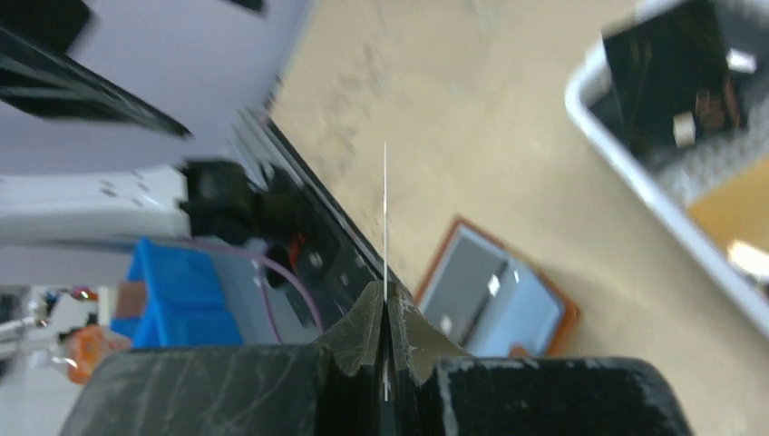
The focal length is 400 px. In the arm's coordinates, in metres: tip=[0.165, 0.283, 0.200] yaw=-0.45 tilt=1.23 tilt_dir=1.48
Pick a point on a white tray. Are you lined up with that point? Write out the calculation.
White tray: at (588, 82)
Spot straight below the gripper: (549, 308)
Error right in the picture ~ 0.044 m
Error up in the picture ~ 0.140 m
Picture right, in the arm's axes = (cos(yaw), sin(yaw)) = (cos(-0.45), sin(-0.45)) = (0.900, -0.435)
Picture up, in the arm's axes = (-sin(yaw), cos(yaw)) = (0.435, 0.900)
Move = error right * picture right + error up * picture up = 0.044 * (0.900, -0.435) + 0.140 * (0.435, 0.900) = (0.101, 0.107) m
Goal = tip + move = (0.165, 0.283) + (0.101, 0.107) = (0.266, 0.390) m
Length of the move = sqrt(0.101**2 + 0.107**2) = 0.147 m
Lined up (within 0.02 m)? 0.147 >= 0.02, so no
